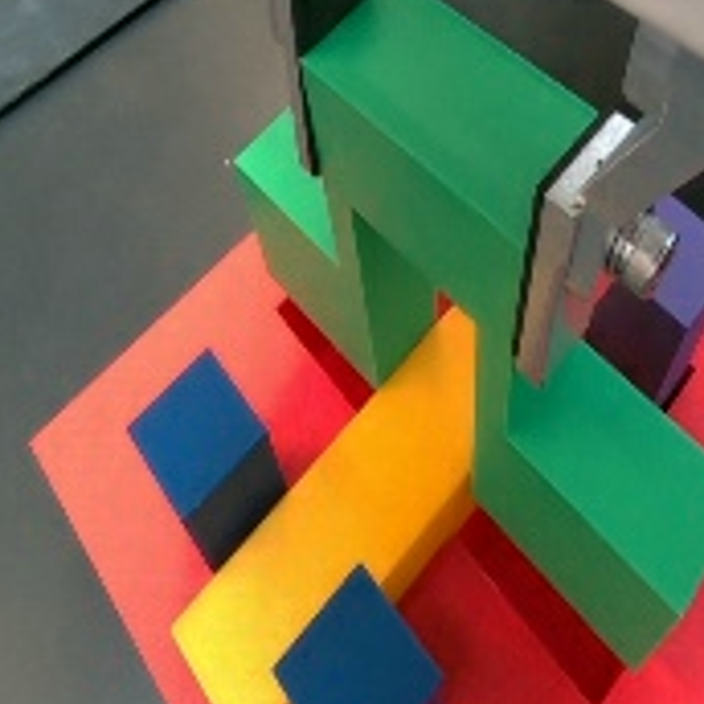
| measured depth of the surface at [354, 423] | 21.2 cm. |
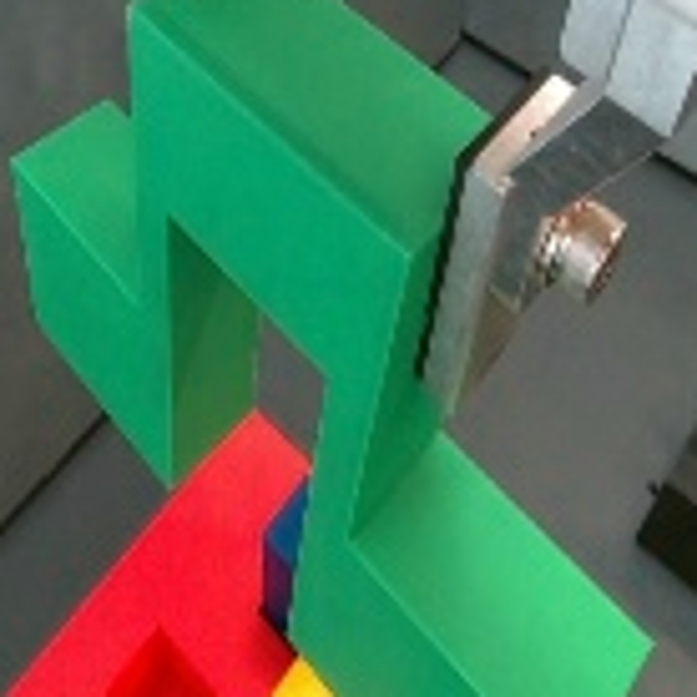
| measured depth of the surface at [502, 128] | 11.7 cm. |
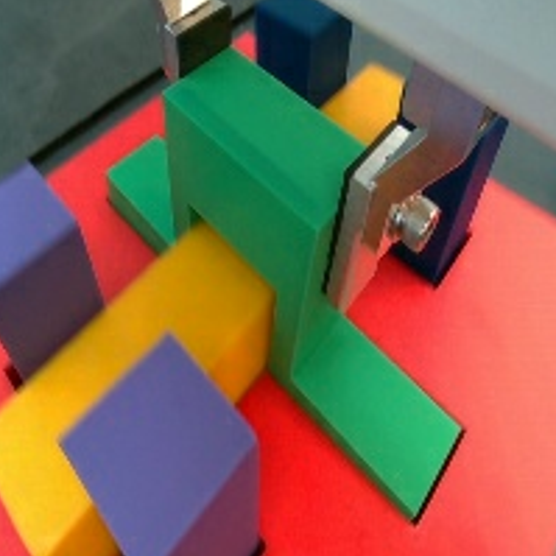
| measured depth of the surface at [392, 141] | 11.3 cm. |
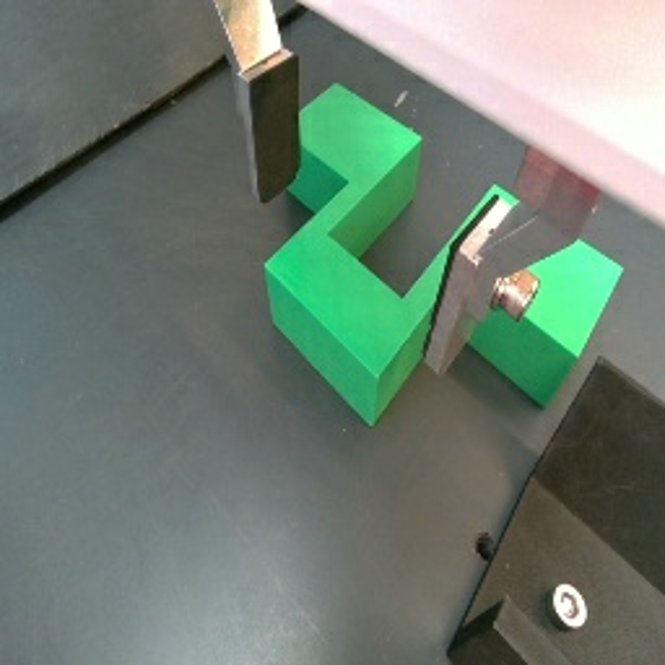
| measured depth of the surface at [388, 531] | 15.1 cm. |
